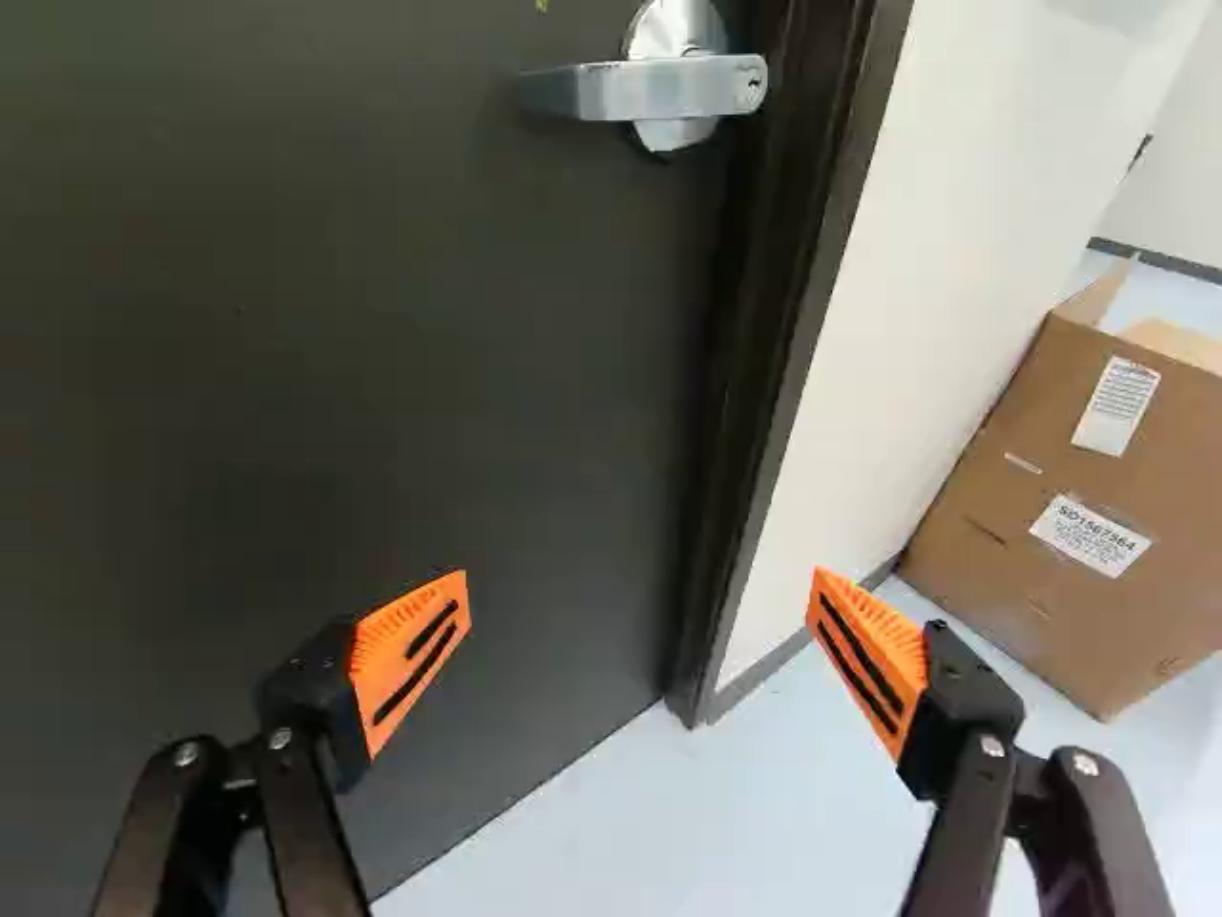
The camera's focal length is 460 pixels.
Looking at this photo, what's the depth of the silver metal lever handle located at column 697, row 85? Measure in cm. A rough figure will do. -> Approx. 24 centimeters
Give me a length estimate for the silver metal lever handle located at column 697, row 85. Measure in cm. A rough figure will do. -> Approx. 14 centimeters
